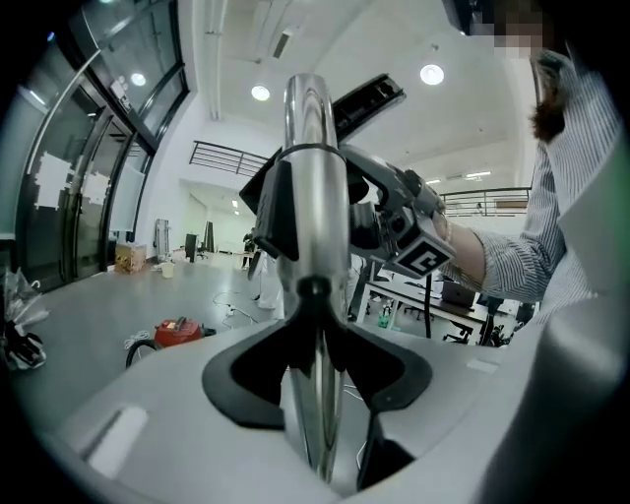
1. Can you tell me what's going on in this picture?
A fisheye view shows a shiny metal cylinder and black gripper parts close up, with a person in a striped shirt on the right and a bright, open indoor space behind.
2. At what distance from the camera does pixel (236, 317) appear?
1.7 m
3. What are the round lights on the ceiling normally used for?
They are used to light up the room.
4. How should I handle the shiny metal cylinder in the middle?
Grip it firmly around its sides.
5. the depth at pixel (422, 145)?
3.9 m
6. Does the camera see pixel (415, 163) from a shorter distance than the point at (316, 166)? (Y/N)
N
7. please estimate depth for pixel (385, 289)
1.4 m
